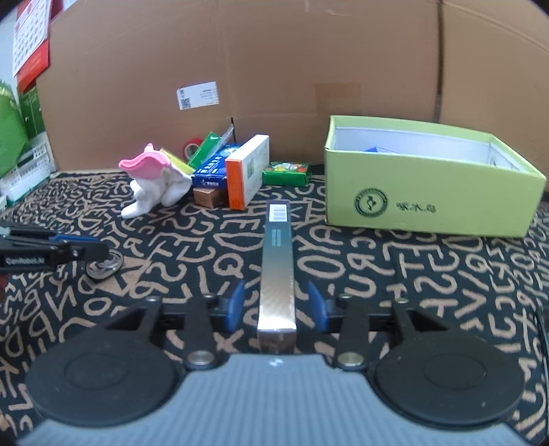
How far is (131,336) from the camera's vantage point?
0.201 feet

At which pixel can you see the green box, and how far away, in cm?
[429,202], 22.7 cm

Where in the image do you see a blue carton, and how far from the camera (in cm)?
(211, 170), 32.6 cm

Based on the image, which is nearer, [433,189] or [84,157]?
[433,189]

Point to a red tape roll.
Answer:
[192, 146]

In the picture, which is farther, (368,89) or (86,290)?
(368,89)

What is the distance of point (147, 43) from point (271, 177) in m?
0.35

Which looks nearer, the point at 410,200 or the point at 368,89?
the point at 410,200

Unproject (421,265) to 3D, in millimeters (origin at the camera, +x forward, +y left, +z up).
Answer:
(221, -140, -34)

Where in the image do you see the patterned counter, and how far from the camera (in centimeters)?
(429, 274), 21.0 centimeters

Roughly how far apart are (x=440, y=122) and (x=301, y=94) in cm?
21.8

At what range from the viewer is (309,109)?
356 millimetres

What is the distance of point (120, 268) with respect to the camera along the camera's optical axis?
0.24 metres

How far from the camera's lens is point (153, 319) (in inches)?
2.93

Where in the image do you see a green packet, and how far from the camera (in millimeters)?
(287, 173), 359 millimeters

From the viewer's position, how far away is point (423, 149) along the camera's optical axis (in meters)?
0.32

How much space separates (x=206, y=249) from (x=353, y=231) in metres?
0.16

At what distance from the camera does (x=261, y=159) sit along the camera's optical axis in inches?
14.04

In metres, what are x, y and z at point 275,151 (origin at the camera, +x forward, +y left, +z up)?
(0.409, 0.004, 0.131)

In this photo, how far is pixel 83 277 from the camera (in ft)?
0.75

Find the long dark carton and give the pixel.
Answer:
(277,268)

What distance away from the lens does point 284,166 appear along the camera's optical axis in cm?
38.0

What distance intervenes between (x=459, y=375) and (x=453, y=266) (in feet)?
0.70
